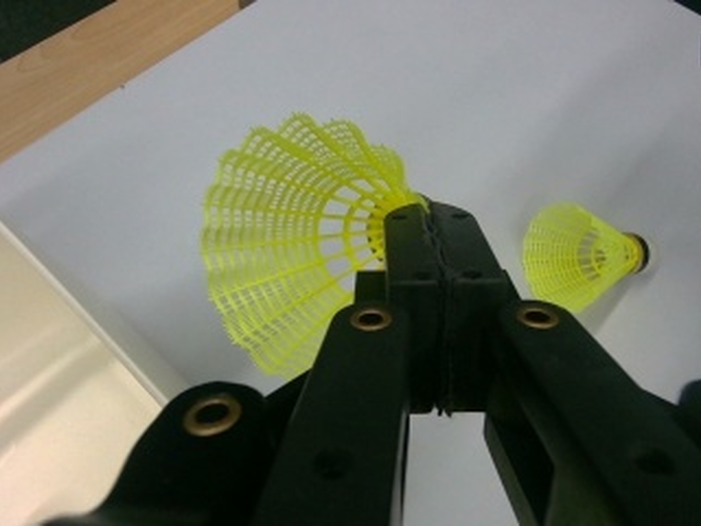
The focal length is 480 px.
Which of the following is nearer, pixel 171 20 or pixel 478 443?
pixel 478 443

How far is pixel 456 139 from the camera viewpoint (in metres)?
0.345

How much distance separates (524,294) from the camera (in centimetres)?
29.3

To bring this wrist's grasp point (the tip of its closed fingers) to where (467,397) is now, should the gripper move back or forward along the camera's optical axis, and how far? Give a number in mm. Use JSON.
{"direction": "back", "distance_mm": 18}

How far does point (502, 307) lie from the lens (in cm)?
8.0

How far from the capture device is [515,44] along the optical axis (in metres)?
0.388

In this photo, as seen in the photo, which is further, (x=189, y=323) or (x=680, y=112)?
(x=680, y=112)

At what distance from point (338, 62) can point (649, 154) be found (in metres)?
0.251

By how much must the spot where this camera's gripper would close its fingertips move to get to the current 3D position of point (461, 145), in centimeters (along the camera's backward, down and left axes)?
(-23.6, -8.1, -6.7)

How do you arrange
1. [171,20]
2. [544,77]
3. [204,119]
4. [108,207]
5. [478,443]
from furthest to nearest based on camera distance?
1. [171,20]
2. [544,77]
3. [204,119]
4. [108,207]
5. [478,443]

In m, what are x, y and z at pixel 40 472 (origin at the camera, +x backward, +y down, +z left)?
(-0.249, 0.104, 0.153)

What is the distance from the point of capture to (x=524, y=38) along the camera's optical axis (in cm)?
39.2

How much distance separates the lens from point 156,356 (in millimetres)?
275

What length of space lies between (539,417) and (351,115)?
318 millimetres

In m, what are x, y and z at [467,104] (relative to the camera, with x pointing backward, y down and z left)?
(-0.359, -0.122, -0.091)

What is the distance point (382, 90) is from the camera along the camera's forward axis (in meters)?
0.362

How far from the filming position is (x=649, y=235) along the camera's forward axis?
0.314m

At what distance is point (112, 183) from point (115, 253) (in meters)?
0.052

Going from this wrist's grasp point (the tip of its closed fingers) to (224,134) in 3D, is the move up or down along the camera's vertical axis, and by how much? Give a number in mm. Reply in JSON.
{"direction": "up", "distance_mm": 85}

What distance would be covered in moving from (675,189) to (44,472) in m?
0.432

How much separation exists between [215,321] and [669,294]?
290mm

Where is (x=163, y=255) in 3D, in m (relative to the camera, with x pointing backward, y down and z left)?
(-0.302, -0.005, 0.114)

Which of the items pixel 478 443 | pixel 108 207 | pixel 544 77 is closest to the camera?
pixel 478 443

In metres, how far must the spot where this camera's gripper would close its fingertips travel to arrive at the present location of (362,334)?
0.036

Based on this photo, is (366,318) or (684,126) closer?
(366,318)

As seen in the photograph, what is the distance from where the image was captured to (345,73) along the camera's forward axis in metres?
0.369

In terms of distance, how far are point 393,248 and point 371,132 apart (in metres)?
0.261
